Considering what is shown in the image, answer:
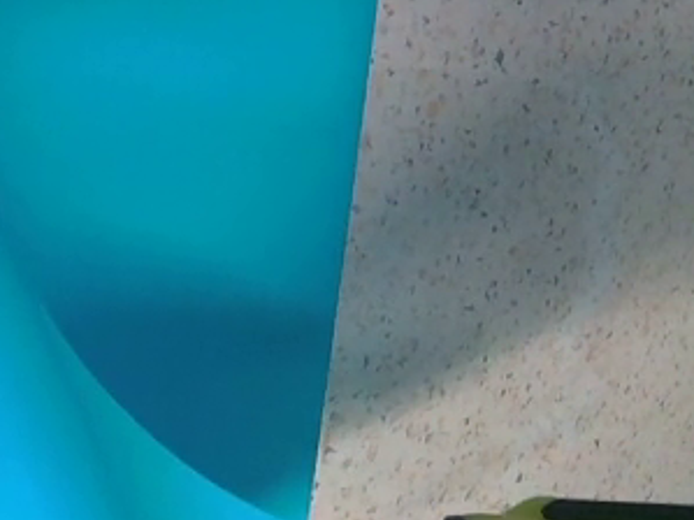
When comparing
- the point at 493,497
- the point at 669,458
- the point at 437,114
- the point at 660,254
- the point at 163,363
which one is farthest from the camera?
the point at 669,458

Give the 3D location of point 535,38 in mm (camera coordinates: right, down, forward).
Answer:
(48, -58, 246)

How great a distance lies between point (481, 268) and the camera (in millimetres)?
258

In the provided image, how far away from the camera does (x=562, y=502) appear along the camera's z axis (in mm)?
183

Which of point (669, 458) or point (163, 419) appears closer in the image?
point (163, 419)

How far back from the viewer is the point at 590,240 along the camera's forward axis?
0.989ft

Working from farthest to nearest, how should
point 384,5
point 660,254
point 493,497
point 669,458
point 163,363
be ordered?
point 669,458, point 660,254, point 493,497, point 384,5, point 163,363

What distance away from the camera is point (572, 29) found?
0.26m

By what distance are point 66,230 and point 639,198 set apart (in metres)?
0.22

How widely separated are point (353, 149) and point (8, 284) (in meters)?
0.08

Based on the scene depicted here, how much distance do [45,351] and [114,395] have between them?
19 mm

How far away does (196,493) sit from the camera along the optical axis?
0.16m

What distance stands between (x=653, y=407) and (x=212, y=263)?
10.09 inches

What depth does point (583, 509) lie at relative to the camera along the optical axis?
181 mm

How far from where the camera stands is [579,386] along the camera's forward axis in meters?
0.33

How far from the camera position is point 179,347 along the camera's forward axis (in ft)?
0.59

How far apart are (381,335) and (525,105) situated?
7.4 cm

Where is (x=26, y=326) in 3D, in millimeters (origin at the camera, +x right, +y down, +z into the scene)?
(-55, 12, 151)

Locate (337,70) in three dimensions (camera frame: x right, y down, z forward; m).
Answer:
(-0.002, -0.039, 0.187)

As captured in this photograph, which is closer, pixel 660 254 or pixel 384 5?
pixel 384 5

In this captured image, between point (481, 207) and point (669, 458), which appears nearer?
point (481, 207)

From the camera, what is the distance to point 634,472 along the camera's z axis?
0.39 meters

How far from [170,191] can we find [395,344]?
0.09 metres
